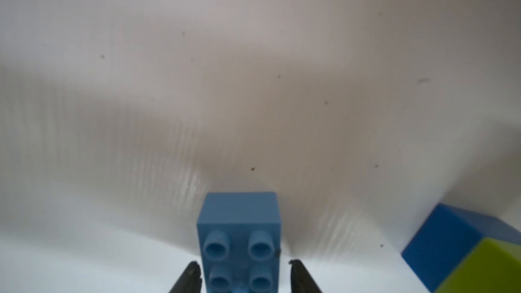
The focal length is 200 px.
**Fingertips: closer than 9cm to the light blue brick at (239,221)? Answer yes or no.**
yes

